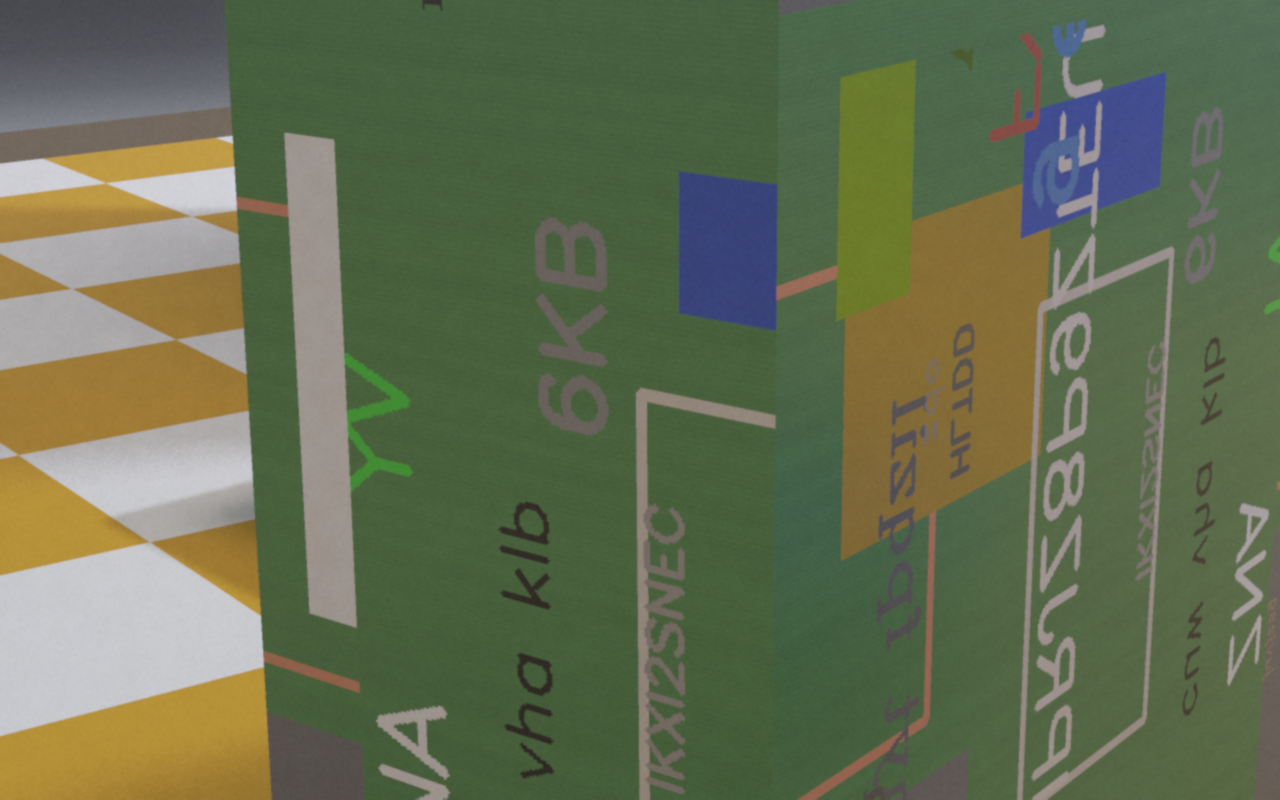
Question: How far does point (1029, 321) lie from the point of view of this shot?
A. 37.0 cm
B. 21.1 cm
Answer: B. 21.1 cm

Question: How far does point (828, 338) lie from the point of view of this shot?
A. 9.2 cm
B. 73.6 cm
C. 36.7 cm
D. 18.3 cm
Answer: D. 18.3 cm

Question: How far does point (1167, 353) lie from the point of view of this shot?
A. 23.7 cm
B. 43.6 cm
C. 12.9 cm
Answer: A. 23.7 cm

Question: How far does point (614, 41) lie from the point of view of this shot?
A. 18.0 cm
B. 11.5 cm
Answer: A. 18.0 cm

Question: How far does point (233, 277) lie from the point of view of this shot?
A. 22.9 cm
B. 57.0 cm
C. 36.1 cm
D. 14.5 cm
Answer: B. 57.0 cm

